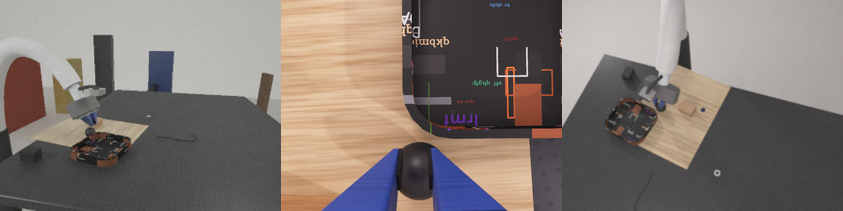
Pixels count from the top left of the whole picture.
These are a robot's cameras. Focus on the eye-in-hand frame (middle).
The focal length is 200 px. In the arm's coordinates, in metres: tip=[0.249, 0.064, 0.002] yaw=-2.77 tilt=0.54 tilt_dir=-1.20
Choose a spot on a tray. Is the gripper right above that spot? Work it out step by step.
Tray: at (483, 67)
Where the gripper would land: (415, 148)
Offset right in the image ≈ 0.060 m
Offset up in the image ≈ 0.063 m
Image right, in the arm's axes = (cos(yaw), sin(yaw)) = (cos(-2.77), sin(-2.77)) = (-0.932, -0.363)
Image up, in the arm's axes = (-sin(yaw), cos(yaw)) = (0.363, -0.932)
Move = offset right × image right + offset up × image up = 0.060 × (-0.932, -0.363) + 0.063 × (0.363, -0.932) = (-0.033, -0.080) m
New position = tip + move = (0.249, 0.064) + (-0.033, -0.080) = (0.216, -0.016) m
Length of the move = √((-0.033)² + (-0.080)²) = 0.087 m
Lined up (within 0.02 m)? 0.087 ≥ 0.02, so no
